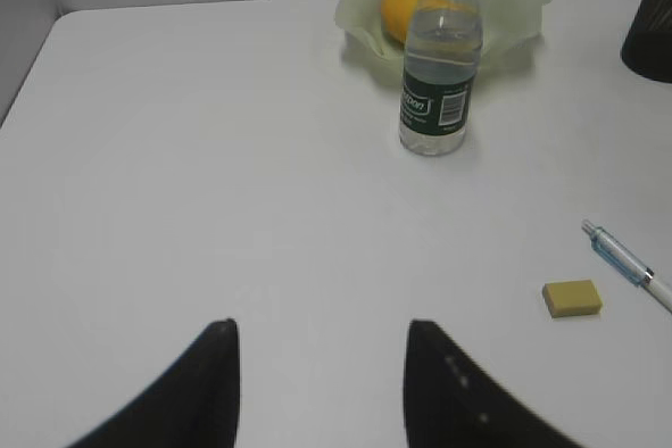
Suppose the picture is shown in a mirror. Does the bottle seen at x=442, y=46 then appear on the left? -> yes
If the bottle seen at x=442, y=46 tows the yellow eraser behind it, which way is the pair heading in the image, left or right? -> left
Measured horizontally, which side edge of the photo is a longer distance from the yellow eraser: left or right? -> left
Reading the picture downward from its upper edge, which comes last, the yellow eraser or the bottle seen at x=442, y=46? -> the yellow eraser
